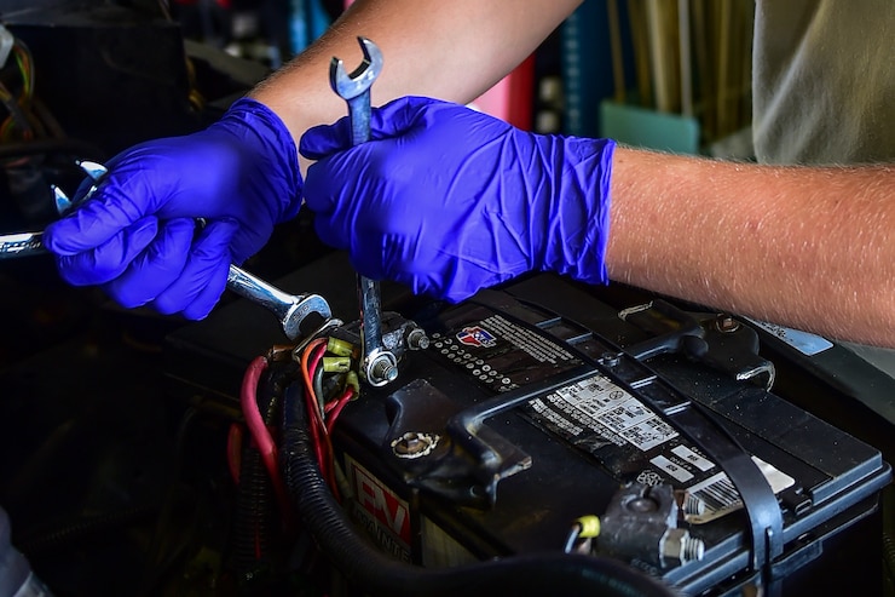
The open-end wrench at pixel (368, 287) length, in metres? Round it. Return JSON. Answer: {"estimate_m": 0.18}
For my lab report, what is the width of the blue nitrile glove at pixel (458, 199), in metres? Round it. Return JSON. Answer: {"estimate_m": 0.10}
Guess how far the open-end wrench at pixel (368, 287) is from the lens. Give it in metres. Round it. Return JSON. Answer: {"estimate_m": 0.77}
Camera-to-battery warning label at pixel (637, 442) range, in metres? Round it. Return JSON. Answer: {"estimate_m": 0.72}
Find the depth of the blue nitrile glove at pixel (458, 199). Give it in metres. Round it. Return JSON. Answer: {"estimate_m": 0.76}
